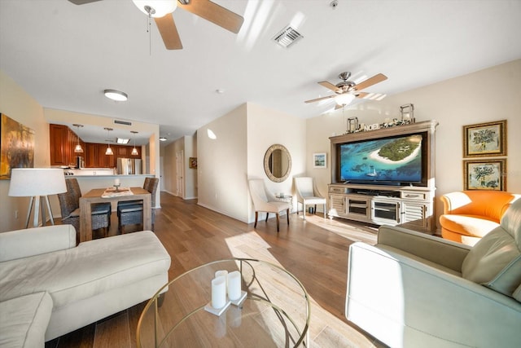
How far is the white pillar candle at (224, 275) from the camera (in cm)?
111.3
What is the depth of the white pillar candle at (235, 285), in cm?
109.3
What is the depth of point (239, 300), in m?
1.10
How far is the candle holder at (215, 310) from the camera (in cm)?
101.9
